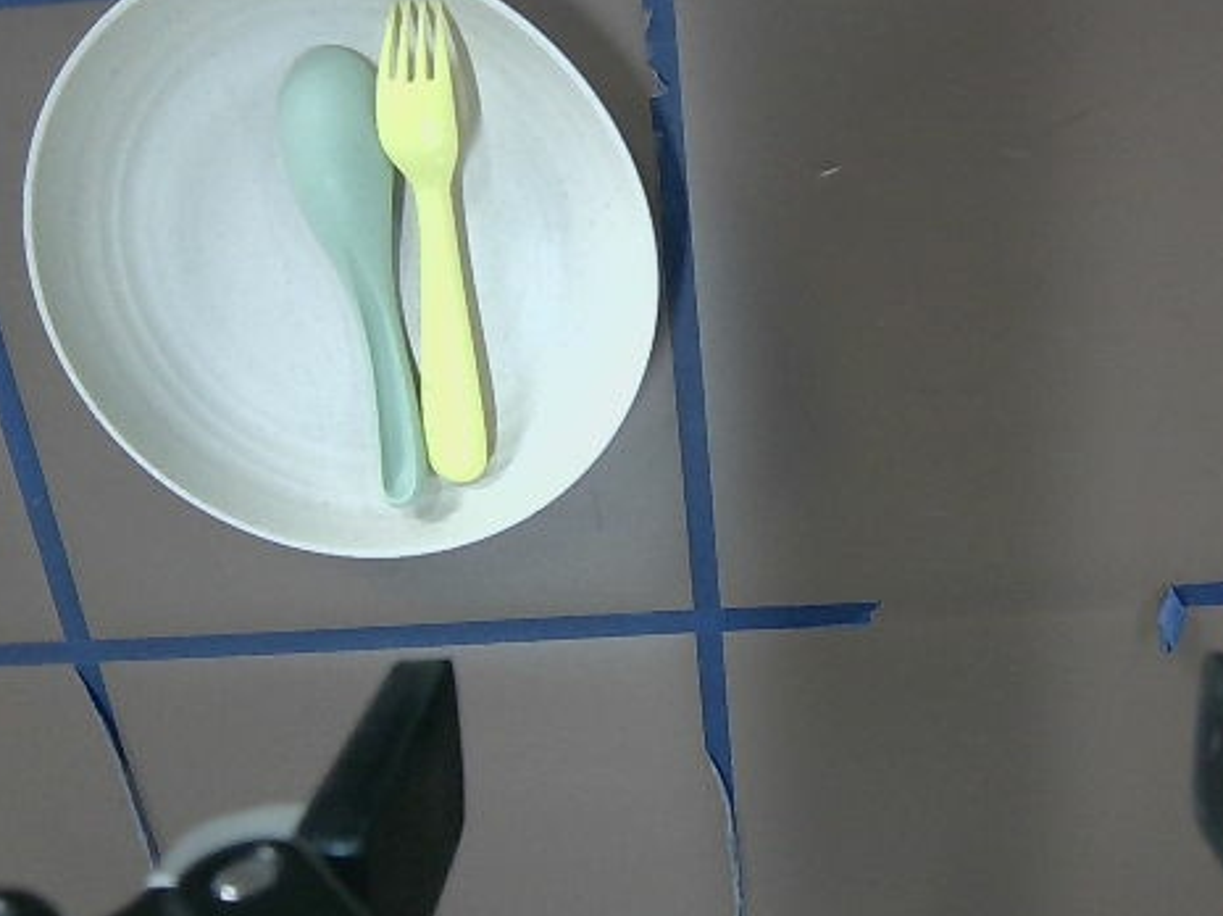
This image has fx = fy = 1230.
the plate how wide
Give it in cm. About 19.8 cm.
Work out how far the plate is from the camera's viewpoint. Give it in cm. Approximately 40.6 cm.
